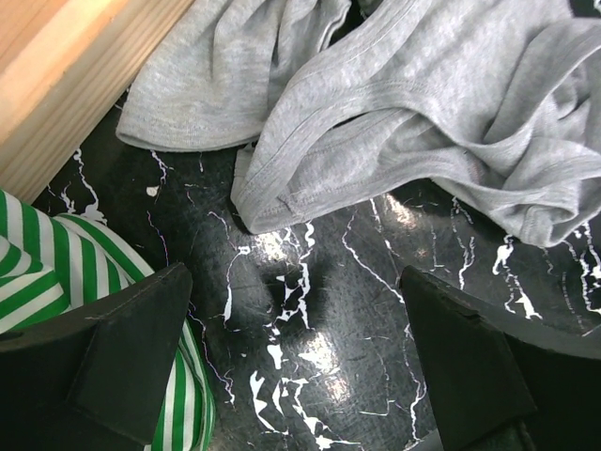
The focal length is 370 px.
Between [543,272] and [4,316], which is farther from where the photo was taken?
[543,272]

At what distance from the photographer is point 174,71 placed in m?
0.193

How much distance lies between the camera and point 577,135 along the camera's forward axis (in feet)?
0.730

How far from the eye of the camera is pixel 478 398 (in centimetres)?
8.8

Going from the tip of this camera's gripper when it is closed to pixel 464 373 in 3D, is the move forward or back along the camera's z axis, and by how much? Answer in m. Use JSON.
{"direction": "back", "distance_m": 0.054}

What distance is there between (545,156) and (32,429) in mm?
232

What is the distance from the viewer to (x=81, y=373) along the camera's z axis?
0.075 m

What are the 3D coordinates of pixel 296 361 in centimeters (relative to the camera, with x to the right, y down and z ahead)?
(-0.3, 7.4, 20.5)

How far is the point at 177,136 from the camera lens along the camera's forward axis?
0.187 metres

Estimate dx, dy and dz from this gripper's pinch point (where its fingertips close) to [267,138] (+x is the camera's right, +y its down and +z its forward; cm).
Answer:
(-1.4, -6.1, 2.1)

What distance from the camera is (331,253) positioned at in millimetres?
214

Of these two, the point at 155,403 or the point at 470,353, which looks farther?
the point at 155,403

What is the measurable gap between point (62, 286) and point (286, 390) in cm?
12.5

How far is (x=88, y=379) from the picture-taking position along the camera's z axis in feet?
0.254

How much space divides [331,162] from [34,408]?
17.0 cm

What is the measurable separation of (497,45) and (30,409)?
0.798 ft

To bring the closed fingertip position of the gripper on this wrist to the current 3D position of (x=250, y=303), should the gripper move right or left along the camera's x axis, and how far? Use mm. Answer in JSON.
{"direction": "left", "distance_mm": 26}

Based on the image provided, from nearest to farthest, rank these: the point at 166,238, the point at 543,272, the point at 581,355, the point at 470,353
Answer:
the point at 581,355 → the point at 470,353 → the point at 166,238 → the point at 543,272

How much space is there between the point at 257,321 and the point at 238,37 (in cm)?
15.4

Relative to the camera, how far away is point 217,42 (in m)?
0.192

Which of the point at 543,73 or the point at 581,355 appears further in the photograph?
the point at 543,73

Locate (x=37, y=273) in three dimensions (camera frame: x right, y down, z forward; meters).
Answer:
(-0.094, 0.016, 0.129)

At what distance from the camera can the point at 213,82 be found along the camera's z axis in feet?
0.639

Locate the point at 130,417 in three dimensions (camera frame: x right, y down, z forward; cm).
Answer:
(-4.6, 5.0, 9.7)

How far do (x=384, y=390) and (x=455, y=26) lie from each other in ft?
0.676

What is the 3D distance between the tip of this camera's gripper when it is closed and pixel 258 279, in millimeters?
59

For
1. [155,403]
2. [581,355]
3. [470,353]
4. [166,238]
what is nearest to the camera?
[581,355]
